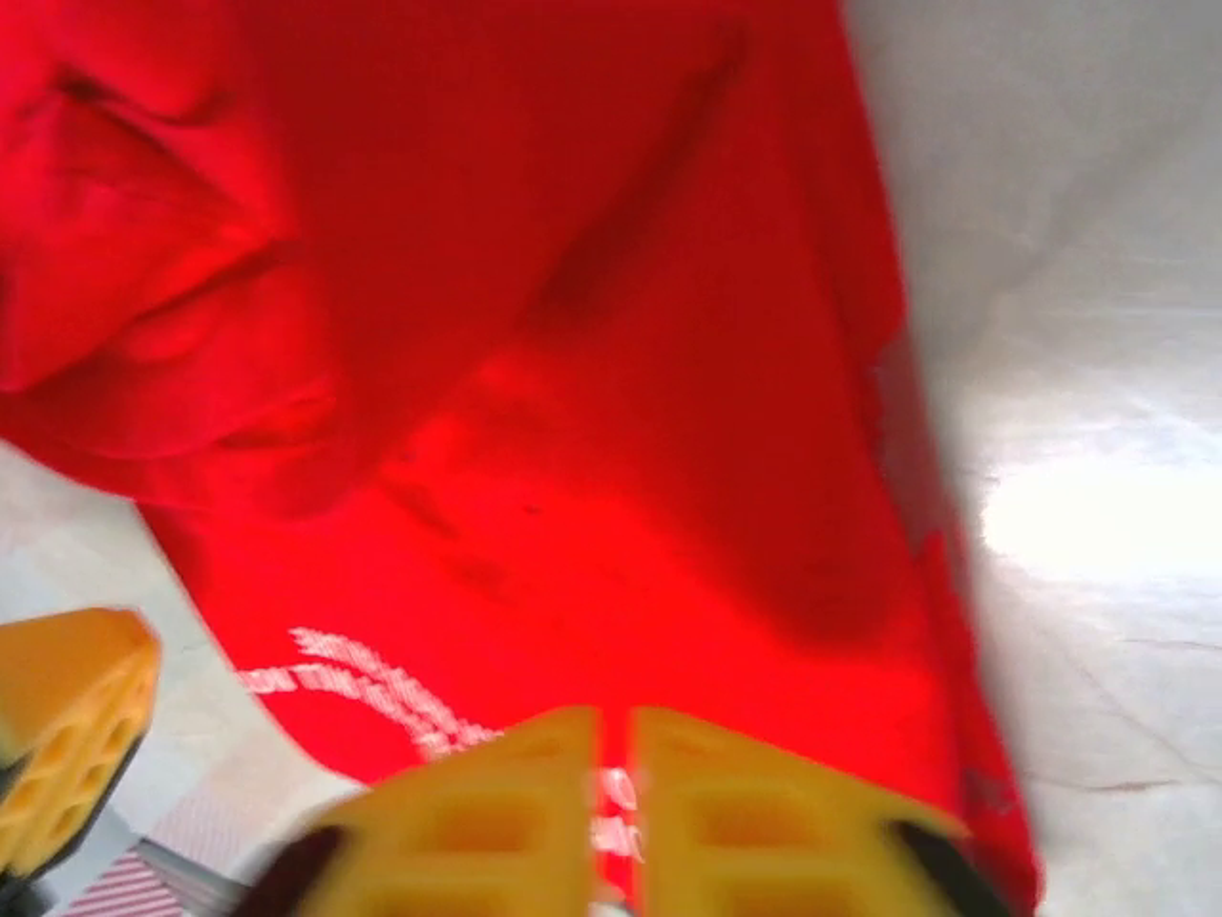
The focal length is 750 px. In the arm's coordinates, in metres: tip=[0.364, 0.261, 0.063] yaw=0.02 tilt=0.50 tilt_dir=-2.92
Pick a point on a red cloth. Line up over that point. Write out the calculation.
Red cloth: pixel (516, 514)
Going straight down, the gripper lands at: (724, 568)
Error right in the picture ≈ -0.039 m
Error up in the picture ≈ -0.001 m
Picture right, in the arm's axes = (cos(yaw), sin(yaw)) = (cos(0.02), sin(0.02)) = (1.000, 0.020)
Picture up, in the arm's axes = (-sin(yaw), cos(yaw)) = (-0.020, 1.000)
Move = error right × picture right + error up × picture up = -0.039 × (1.000, 0.020) + (-0.001) × (-0.020, 1.000) = (-0.039, -0.002) m
New position = tip + move = (0.364, 0.261) + (-0.039, -0.002) = (0.325, 0.259) m
Distance to move = √((-0.039)² + (-0.002)²) = 0.039 m
Lined up already (within 0.02 m)? 0.039 ≥ 0.02, so no
